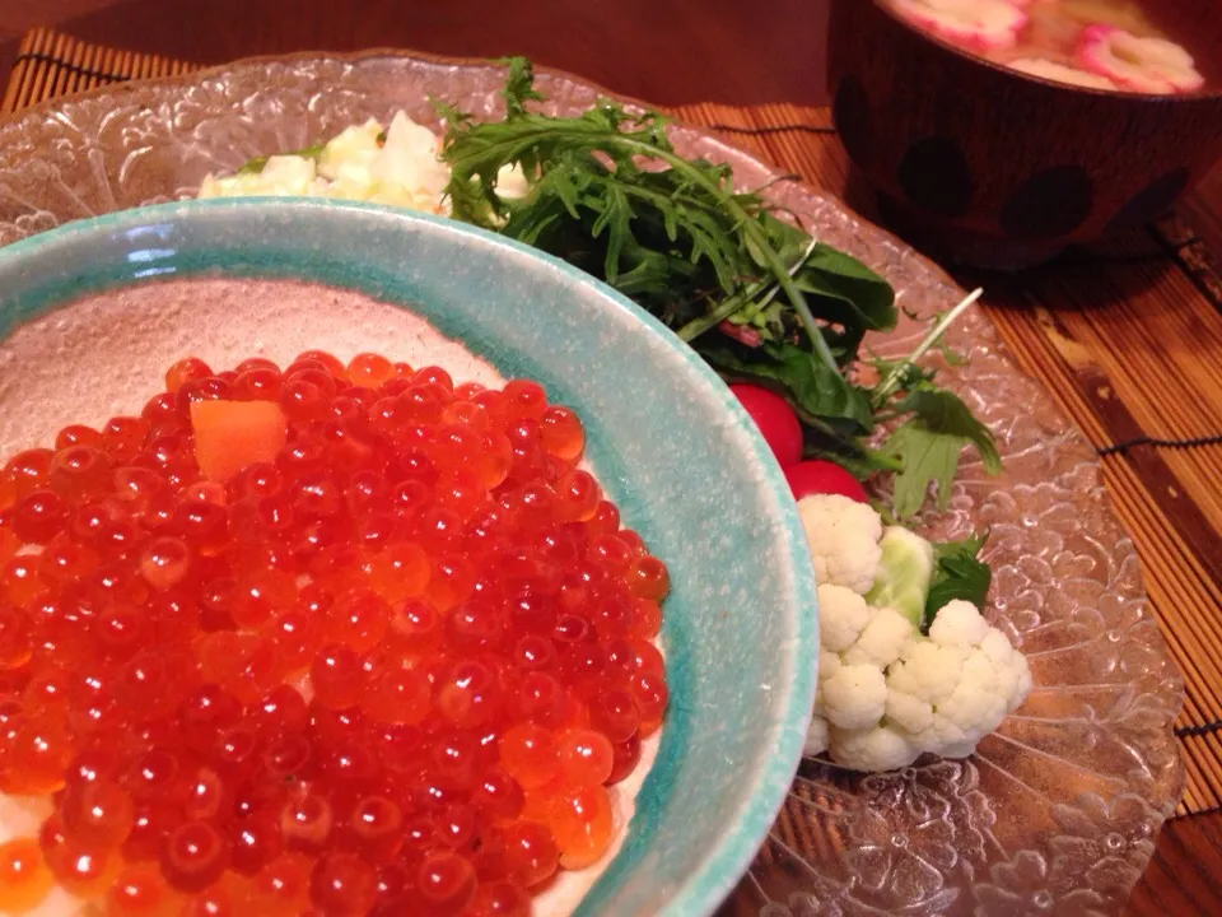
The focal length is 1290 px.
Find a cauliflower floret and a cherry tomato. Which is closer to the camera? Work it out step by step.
Cauliflower floret: pixel (908, 684), depth: about 23.0 cm
Cherry tomato: pixel (822, 480), depth: about 26.0 cm
Comparison: 23.0 < 26.0
Closer to the camera: cauliflower floret
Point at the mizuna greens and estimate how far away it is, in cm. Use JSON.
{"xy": [717, 279], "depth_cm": 26.6}
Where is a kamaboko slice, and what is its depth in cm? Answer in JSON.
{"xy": [1138, 60], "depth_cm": 32.0}
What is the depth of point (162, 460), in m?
0.203
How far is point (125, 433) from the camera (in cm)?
21.0
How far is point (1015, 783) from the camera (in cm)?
23.6
